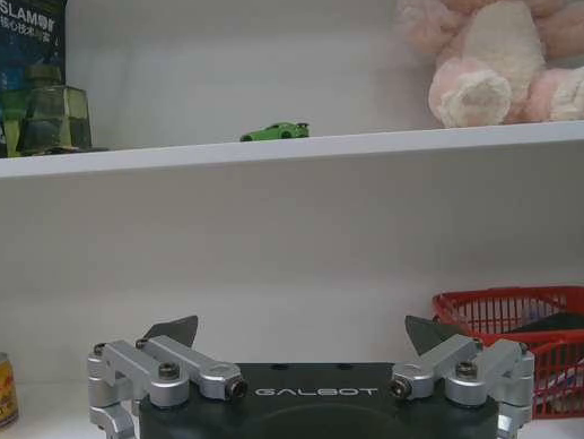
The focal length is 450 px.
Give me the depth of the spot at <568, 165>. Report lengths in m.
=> The depth is 0.667 m.
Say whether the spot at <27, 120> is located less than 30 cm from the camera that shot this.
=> Nope.
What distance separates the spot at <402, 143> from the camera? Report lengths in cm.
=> I'd estimate 42.4 cm.
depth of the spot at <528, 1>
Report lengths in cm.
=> I'd say 53.6 cm.
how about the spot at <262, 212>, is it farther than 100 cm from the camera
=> Nope.
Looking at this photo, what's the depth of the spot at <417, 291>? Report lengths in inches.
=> Depth: 27.0 in.
